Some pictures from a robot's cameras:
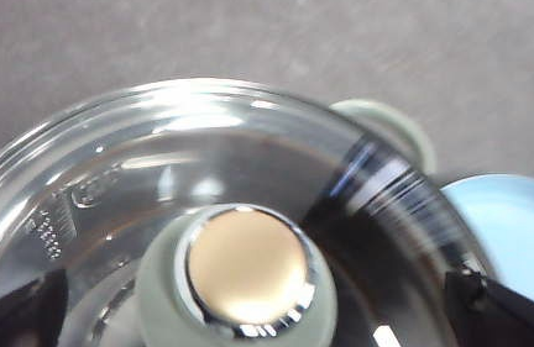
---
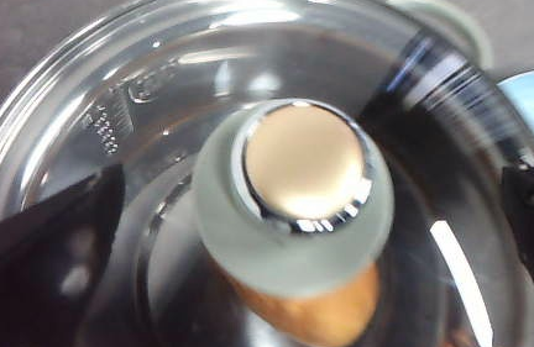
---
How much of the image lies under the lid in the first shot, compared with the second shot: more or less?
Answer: Less.
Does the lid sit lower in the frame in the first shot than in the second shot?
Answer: Yes.
